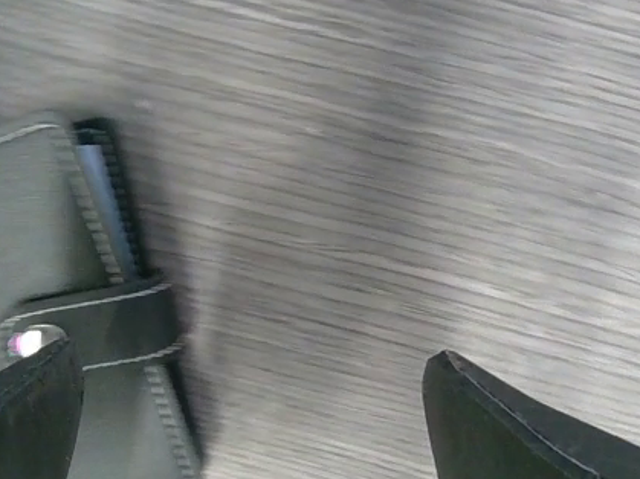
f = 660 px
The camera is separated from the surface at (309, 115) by 17.0 cm.
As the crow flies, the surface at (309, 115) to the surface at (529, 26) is 5.6 cm.
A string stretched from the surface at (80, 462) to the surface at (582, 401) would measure 13.7 cm.
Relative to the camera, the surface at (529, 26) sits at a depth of 16.5 cm.
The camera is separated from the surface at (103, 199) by 16.0 cm.
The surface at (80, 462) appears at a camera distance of 17.3 cm.
